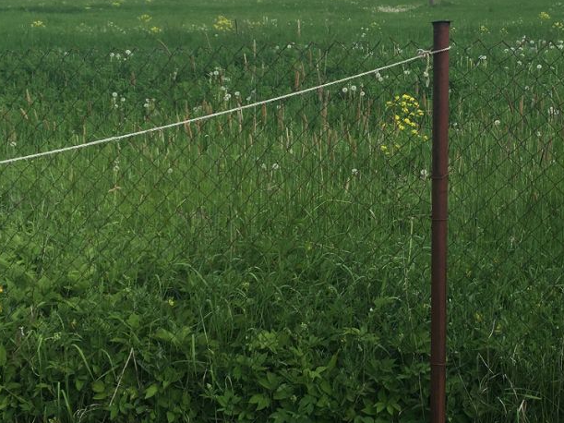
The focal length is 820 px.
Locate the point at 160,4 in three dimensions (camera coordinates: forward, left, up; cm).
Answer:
(3669, 534, 918)

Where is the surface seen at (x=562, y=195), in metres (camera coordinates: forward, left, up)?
(4.00, -1.41, 0.07)

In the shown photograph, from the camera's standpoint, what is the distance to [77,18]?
27047 mm

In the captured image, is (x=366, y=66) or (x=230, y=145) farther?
(x=366, y=66)

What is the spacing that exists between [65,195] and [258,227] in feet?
4.73

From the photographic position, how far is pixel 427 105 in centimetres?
738

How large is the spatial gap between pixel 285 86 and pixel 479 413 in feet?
25.7

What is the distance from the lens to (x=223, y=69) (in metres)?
12.8

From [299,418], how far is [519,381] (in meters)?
0.82

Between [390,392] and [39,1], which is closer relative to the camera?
[390,392]

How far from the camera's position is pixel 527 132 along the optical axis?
4.61 m

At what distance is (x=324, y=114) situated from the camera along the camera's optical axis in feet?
15.7

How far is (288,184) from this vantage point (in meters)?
4.58

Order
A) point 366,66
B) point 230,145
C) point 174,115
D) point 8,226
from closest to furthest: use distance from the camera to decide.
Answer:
point 8,226 < point 230,145 < point 174,115 < point 366,66

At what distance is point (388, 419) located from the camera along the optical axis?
3095 millimetres

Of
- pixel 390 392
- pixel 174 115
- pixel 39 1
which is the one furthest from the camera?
pixel 39 1

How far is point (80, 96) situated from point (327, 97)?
5.07 metres

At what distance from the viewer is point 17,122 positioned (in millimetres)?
7265

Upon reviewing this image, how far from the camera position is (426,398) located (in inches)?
122

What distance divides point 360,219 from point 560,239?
99 cm

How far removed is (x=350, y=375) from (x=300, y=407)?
0.22 metres

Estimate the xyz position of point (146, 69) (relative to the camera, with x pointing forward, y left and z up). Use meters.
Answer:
(12.10, 1.93, 2.06)

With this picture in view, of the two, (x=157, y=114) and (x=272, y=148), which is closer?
(x=272, y=148)
